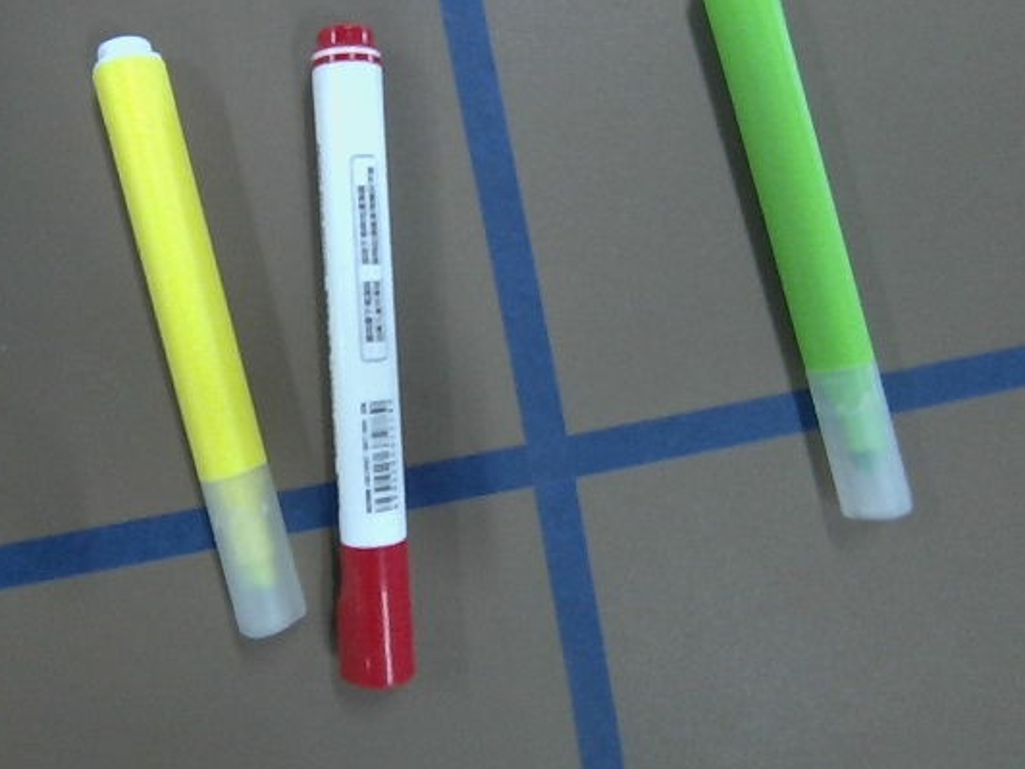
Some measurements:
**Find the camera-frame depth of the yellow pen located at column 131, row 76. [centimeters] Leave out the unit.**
19.1

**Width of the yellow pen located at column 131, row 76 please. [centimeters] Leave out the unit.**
1.5

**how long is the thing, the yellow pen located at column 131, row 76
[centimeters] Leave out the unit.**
13.4

